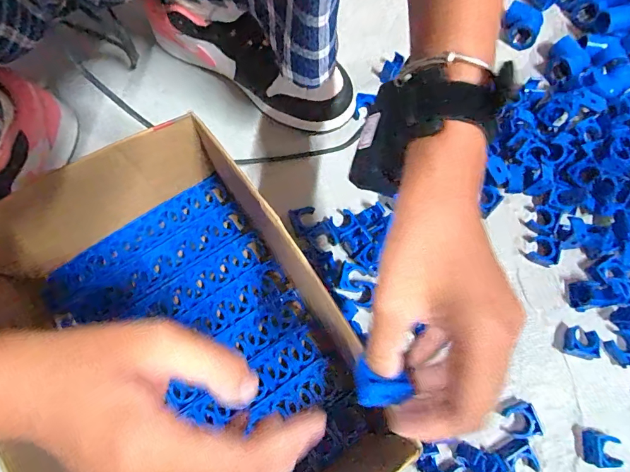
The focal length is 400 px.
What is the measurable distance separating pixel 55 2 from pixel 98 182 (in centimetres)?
17.1

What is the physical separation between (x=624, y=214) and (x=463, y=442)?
0.275 metres

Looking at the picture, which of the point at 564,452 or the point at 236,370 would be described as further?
the point at 564,452

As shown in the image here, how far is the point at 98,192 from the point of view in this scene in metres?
0.339

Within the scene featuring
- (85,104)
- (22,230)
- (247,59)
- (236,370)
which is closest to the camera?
(236,370)

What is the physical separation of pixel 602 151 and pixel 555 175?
0.060 m

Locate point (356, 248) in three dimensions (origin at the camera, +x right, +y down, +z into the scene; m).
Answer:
(0.041, 0.012, 0.399)

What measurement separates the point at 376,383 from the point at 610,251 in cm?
32.6

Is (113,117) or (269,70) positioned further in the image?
(113,117)

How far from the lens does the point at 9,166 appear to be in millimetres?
341

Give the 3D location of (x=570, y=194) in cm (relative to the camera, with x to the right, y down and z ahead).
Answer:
(26.3, -4.3, 41.2)

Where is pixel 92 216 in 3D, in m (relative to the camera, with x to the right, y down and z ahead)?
(-0.200, -0.018, 0.360)

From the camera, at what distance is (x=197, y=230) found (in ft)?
1.300

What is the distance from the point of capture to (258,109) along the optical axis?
456mm

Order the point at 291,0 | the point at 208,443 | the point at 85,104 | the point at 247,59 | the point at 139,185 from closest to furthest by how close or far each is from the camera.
the point at 208,443 → the point at 291,0 → the point at 139,185 → the point at 247,59 → the point at 85,104

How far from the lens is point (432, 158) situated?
0.203 meters

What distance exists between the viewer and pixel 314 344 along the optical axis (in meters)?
0.369

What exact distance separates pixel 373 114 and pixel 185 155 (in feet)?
0.590

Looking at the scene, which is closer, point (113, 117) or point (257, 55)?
point (257, 55)

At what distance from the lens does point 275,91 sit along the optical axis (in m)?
0.413

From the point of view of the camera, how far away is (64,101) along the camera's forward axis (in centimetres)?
44.1

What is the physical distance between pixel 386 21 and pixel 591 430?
0.502 meters

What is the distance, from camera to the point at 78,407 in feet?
0.523
